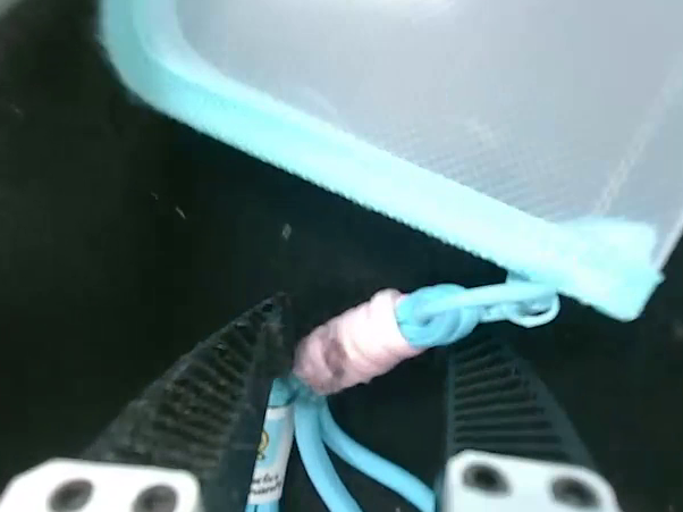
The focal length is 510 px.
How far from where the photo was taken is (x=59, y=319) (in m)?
0.147

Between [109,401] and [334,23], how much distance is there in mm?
120

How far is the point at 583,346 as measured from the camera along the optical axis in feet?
0.419

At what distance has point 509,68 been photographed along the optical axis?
0.397 feet

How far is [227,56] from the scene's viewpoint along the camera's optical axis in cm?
13.0

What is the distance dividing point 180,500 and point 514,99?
0.107 m

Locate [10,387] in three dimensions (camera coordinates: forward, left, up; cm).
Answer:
(15.2, 9.8, -3.9)

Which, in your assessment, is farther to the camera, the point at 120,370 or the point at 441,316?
the point at 120,370

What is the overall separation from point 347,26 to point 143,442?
0.101 metres

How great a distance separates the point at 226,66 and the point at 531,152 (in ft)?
0.258

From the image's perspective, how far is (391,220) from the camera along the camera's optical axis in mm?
130

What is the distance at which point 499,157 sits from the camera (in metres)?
0.124

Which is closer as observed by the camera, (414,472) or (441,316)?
(441,316)

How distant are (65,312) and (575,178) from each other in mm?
140

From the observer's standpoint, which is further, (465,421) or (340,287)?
(340,287)

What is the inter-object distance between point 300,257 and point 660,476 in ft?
0.342

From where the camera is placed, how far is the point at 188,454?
8.3cm

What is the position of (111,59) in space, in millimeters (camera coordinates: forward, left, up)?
(133, 60, 51)

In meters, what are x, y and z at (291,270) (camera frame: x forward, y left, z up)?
(0.135, 0.013, -0.004)

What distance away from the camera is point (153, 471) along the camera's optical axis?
0.253ft

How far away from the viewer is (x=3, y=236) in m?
0.146
